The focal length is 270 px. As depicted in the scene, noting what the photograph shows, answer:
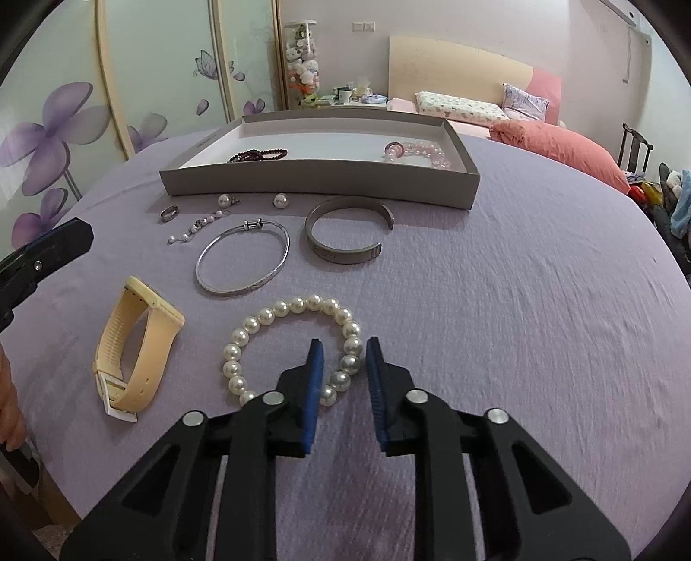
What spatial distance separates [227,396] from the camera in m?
0.11

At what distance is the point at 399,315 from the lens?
14.3cm

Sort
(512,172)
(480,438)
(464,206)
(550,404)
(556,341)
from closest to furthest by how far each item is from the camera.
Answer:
1. (480,438)
2. (550,404)
3. (556,341)
4. (464,206)
5. (512,172)

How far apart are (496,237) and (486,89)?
85.12 inches

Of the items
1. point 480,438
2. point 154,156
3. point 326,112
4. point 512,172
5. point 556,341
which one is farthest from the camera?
point 154,156

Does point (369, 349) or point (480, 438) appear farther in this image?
point (369, 349)

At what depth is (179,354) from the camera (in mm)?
128

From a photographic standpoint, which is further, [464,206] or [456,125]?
[456,125]

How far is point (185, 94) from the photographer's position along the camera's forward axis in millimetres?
881

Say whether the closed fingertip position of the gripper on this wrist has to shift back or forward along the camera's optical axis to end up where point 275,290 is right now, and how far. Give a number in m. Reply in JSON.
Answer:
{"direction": "forward", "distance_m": 0.028}

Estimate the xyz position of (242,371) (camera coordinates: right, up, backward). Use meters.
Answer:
(-0.052, -0.046, -0.123)

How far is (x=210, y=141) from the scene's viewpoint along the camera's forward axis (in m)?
0.31

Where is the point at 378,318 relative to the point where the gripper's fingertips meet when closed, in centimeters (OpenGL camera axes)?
(1.7, 1.6, -1.3)

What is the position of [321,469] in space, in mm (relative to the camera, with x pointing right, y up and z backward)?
(-10, -80, -92)

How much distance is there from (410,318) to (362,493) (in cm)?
9.3

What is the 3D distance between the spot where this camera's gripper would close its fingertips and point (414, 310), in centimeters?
4.5

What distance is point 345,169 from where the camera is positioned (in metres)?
0.20

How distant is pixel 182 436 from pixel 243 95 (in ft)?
6.12

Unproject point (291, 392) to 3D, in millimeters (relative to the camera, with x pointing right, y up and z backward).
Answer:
(-18, -37, -82)

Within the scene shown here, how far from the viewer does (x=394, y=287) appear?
156mm

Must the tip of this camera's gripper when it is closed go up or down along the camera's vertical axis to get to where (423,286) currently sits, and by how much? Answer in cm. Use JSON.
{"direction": "up", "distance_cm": 3.3}

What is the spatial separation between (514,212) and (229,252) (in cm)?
25.1

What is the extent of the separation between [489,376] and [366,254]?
103 mm

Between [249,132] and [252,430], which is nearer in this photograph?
[252,430]

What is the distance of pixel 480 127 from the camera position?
132.6 centimetres

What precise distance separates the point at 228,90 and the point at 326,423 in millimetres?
1707

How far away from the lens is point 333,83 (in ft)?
5.73
